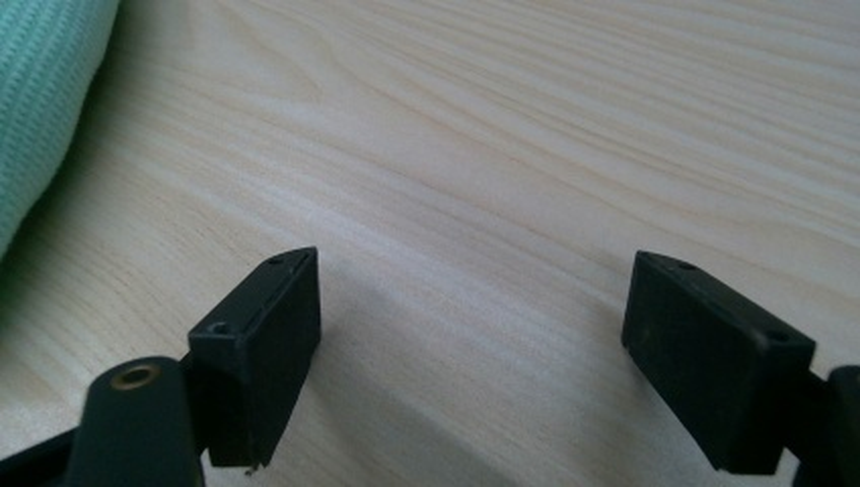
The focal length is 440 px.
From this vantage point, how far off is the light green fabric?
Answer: 11.9 cm.
